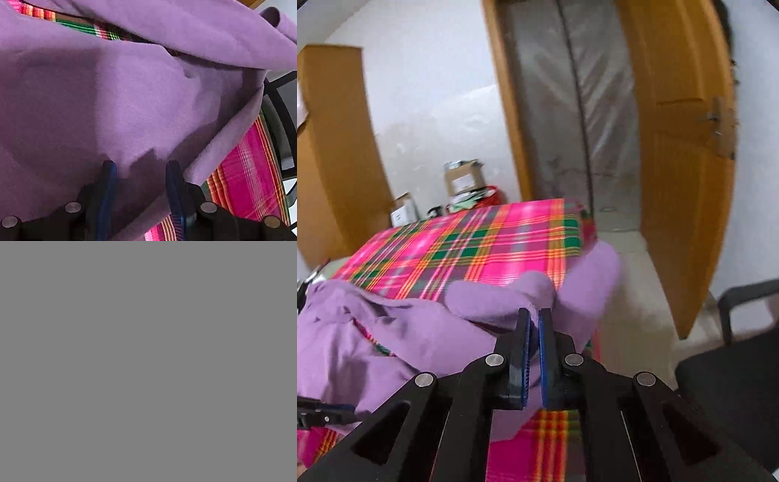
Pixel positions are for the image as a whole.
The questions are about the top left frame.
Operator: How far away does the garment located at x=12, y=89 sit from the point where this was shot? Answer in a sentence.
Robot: The estimated depth of the garment located at x=12, y=89 from the camera is 10.6 cm.
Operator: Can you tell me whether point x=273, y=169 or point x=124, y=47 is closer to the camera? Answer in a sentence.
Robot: Between point x=273, y=169 and point x=124, y=47, the one closer to the camera is point x=124, y=47.
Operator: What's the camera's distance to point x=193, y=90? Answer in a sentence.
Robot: From the lens, point x=193, y=90 is about 19.5 cm away.
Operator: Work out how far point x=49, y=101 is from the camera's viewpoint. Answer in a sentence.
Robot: From where the picture was taken, point x=49, y=101 is about 11.9 cm away.
